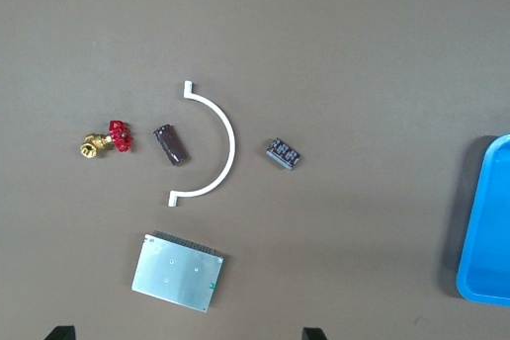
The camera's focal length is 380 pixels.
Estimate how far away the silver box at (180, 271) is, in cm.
61.8
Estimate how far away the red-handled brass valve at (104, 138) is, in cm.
59.8
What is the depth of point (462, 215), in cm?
61.1
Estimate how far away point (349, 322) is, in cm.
65.3
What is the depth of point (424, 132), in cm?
59.4
